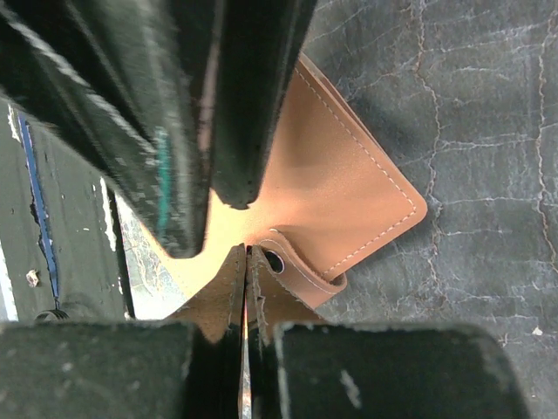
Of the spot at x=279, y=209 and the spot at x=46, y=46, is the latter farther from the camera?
No.
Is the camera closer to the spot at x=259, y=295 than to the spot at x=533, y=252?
Yes.
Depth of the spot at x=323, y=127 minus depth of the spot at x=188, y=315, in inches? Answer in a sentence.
Behind the spot at x=188, y=315, at a greater camera distance, sits the spot at x=323, y=127, by 1.9 inches.
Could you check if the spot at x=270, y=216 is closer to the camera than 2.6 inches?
No.
